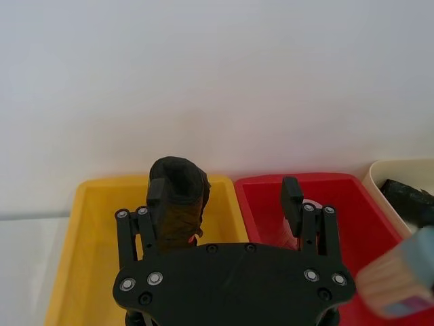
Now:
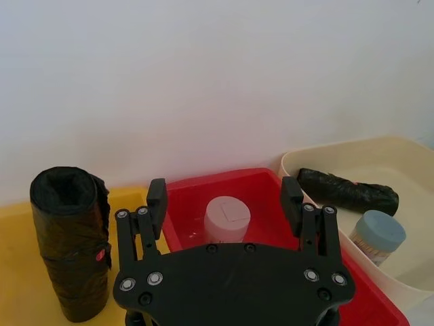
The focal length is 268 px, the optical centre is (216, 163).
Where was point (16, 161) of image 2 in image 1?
[127, 141]
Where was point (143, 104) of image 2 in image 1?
[243, 100]
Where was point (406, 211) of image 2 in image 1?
out of view
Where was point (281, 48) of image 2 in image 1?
[400, 51]
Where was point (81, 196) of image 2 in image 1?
[190, 188]
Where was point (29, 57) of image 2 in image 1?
[155, 52]
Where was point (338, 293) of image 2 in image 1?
on the gripper
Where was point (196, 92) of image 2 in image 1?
[297, 93]
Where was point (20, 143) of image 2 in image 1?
[132, 125]
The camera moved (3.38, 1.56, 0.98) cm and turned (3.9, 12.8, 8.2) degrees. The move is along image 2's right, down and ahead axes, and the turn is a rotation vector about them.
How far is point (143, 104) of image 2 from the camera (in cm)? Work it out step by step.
In image 1: (243, 100)
Lens distortion: small
Without the rotation = (243, 100) rotated by (-3.9, -12.8, -8.2) degrees = (175, 120)
Disparity in x = 175 − 143 = 32 px
Pixels from centre = 175 − 216 = -41 px
Depth = (focal length × move right − pixels from centre × move ahead) / disparity = (268 × 3.38 − (-41) × 0.98) / 32 = (905.84 − (-40.18)) / 32 = 946.02 / 32 = 29.6 cm
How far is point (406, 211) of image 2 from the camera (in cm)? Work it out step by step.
In image 1: out of view, so can't triangulate
Depth ≈ 51.5 cm
